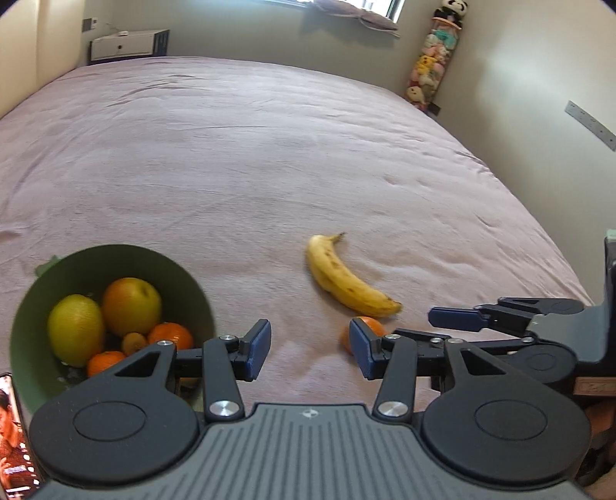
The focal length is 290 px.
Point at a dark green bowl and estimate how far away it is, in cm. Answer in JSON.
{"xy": [183, 304], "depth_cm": 24.8}
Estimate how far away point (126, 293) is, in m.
0.223
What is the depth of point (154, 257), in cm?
24.3
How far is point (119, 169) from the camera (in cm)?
41.8
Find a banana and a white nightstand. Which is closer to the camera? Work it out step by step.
Banana: at (328, 269), depth: about 34.2 cm
White nightstand: at (138, 44), depth: about 116.3 cm
Compare the depths: 34.2 < 116.3
Closer: banana
